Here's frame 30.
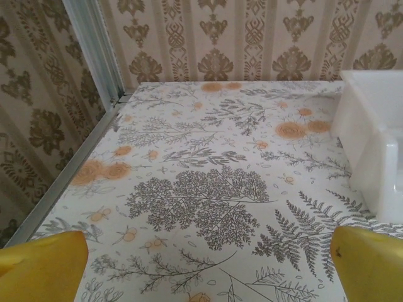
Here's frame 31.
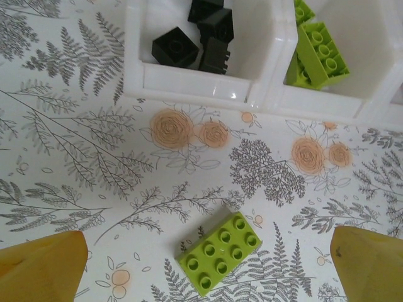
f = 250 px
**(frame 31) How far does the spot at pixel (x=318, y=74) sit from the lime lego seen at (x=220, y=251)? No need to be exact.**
19 centimeters

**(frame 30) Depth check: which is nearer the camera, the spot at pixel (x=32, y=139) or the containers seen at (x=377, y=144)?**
the containers seen at (x=377, y=144)

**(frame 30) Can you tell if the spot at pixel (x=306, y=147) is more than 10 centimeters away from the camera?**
yep

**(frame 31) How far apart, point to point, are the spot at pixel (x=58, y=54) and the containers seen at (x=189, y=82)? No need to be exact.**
13 centimeters

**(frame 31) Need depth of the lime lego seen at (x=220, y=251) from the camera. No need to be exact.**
19 centimeters

